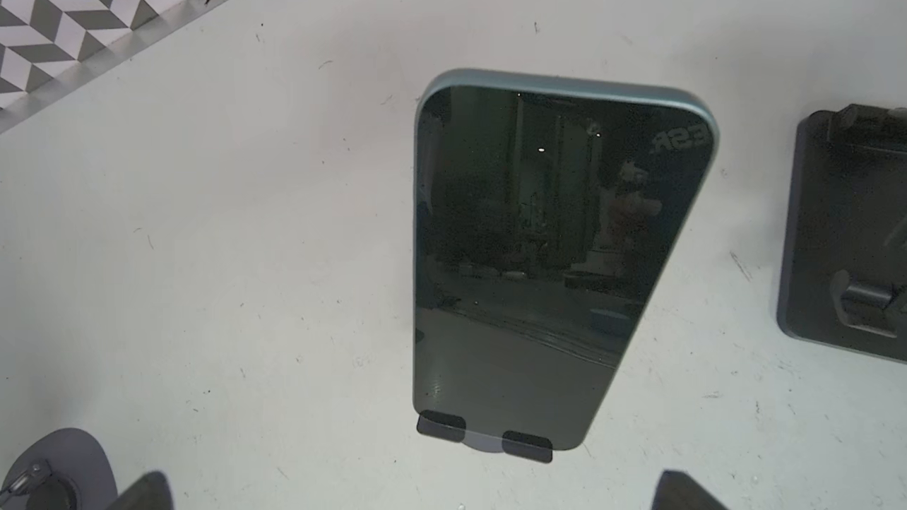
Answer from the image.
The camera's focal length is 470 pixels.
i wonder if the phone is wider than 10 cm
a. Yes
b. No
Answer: b
